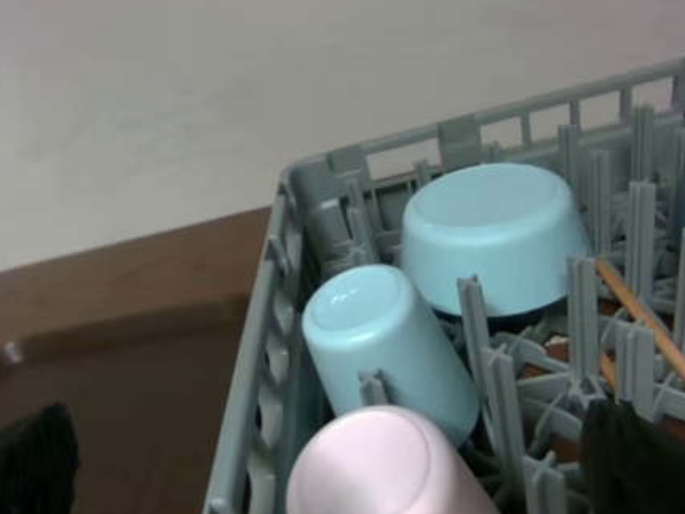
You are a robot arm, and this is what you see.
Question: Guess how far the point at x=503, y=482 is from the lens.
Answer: approx. 245 mm

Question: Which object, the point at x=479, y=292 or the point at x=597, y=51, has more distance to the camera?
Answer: the point at x=597, y=51

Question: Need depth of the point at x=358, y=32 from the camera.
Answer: approx. 537 mm

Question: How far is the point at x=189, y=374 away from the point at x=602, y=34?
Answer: approx. 515 mm

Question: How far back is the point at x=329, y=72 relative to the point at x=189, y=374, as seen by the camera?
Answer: approx. 164 mm

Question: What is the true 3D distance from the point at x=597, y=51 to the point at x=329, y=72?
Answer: approx. 277 mm

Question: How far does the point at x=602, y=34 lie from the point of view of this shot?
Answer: approx. 534 mm

